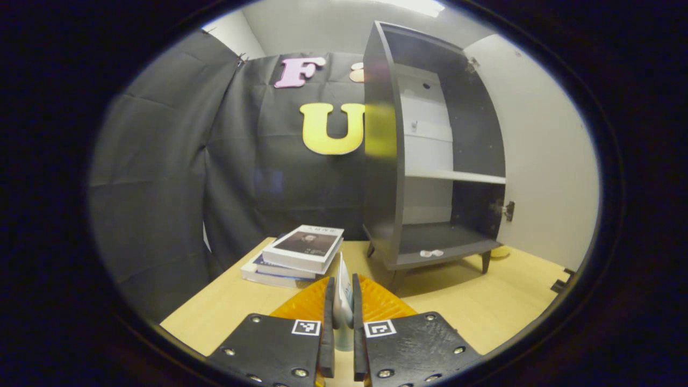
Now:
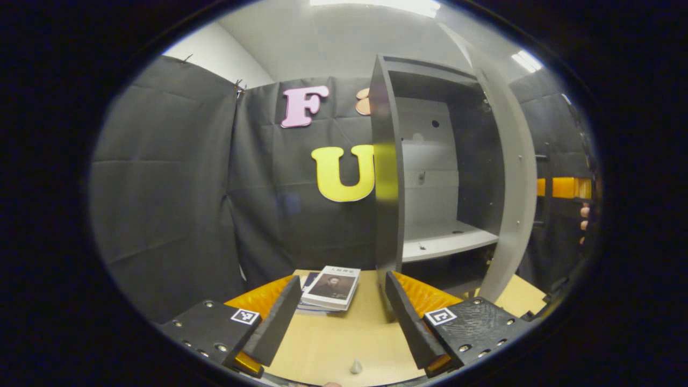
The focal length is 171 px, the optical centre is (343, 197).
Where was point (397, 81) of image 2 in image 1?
[393, 43]
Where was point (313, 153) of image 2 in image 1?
[301, 108]
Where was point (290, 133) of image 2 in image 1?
[282, 92]
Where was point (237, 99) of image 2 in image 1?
[237, 67]
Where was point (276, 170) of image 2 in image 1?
[261, 123]
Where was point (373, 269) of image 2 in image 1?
[358, 239]
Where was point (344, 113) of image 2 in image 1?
[337, 79]
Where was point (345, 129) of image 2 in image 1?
[336, 91]
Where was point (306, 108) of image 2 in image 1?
[301, 73]
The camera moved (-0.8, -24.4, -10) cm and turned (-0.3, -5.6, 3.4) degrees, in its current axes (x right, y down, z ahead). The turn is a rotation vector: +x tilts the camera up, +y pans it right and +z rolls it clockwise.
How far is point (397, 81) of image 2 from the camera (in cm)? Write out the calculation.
Same point in image 1: (393, 43)
Lens distortion: too large to triangulate
Depth ≈ 44.1 cm
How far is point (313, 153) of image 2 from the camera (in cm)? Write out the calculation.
Same point in image 1: (301, 108)
Lens distortion: too large to triangulate
Depth ≈ 87.2 cm
